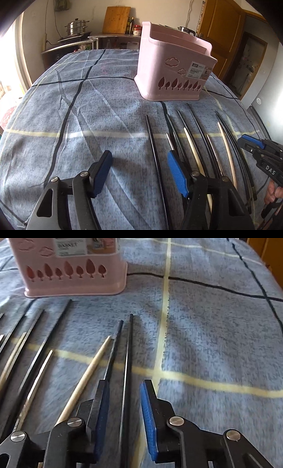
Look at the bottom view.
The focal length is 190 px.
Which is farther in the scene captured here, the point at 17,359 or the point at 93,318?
the point at 93,318

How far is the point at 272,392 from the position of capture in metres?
0.146

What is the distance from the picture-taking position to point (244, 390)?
148 mm

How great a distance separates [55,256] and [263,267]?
406mm

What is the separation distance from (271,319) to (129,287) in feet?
0.653

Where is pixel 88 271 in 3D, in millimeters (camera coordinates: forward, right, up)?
(203, -63, 98)

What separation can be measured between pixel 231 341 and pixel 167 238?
0.957 feet

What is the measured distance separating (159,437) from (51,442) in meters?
0.045

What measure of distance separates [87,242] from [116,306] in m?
0.081

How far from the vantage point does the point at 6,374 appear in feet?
0.478

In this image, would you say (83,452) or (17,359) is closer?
(83,452)

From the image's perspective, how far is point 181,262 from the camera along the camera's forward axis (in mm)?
279

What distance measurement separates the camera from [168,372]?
0.157 m

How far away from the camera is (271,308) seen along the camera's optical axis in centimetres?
21.9

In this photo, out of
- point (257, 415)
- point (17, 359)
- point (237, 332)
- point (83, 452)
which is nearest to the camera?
point (83, 452)

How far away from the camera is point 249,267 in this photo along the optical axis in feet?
0.979

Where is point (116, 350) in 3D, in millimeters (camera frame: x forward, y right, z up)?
(169, -23, 2)

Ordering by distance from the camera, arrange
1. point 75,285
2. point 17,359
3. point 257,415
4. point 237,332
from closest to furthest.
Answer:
1. point 257,415
2. point 17,359
3. point 237,332
4. point 75,285

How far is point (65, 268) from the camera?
0.195 meters

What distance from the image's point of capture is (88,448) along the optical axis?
0.223 feet

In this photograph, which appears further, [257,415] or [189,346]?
[189,346]

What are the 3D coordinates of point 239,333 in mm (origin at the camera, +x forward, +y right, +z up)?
(187, 109, 20)

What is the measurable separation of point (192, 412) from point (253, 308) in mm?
171
